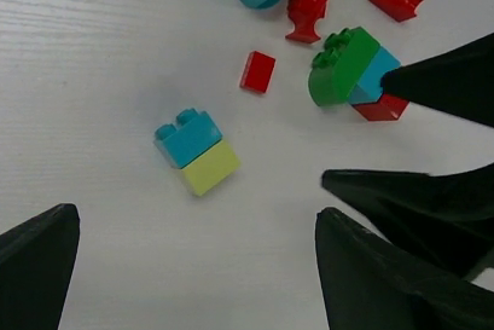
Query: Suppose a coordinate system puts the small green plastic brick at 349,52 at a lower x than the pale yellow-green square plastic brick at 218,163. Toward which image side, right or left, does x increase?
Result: left
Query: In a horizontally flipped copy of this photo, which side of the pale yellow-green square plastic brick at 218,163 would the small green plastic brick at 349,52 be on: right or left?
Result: left
